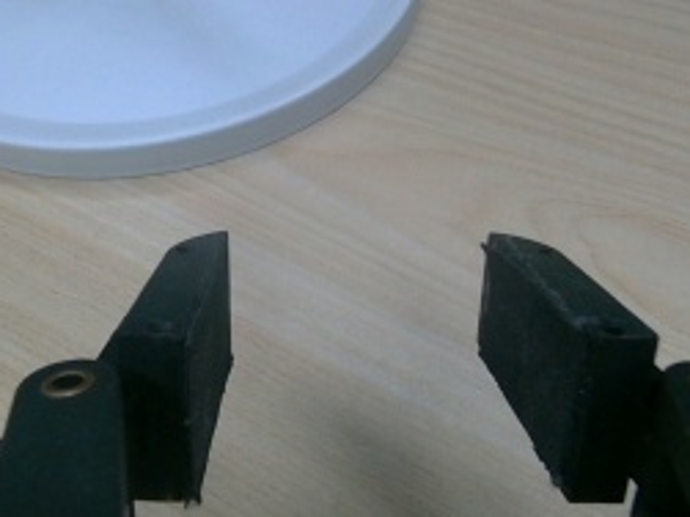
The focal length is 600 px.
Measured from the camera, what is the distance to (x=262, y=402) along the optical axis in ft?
0.456

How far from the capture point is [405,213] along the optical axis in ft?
0.557

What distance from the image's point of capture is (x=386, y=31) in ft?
0.638

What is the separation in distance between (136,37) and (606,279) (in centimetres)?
16.3

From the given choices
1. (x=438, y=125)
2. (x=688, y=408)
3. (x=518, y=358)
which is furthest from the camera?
(x=438, y=125)

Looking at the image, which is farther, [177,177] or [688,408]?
[177,177]

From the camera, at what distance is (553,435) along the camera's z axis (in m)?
0.079

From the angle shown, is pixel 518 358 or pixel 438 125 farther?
pixel 438 125

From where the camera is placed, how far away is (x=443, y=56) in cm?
20.6

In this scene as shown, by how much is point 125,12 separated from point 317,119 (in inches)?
3.22

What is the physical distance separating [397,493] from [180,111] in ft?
0.398

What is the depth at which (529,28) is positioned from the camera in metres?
0.215

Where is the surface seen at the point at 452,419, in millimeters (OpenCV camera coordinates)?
(24, 36, 138)

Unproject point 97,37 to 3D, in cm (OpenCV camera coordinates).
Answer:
(-8.4, -7.5, 19.4)

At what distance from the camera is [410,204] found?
0.171 meters

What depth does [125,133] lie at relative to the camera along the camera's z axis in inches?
6.63

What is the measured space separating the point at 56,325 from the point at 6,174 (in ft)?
0.189

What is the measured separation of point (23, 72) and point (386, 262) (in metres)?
0.132

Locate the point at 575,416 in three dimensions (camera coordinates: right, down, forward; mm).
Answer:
(27, 19, 74)

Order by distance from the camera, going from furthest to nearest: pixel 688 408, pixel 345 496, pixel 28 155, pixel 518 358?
1. pixel 28 155
2. pixel 345 496
3. pixel 518 358
4. pixel 688 408

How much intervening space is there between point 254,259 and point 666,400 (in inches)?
4.36

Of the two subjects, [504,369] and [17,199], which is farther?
[17,199]

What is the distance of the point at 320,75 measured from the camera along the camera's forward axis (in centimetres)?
18.2
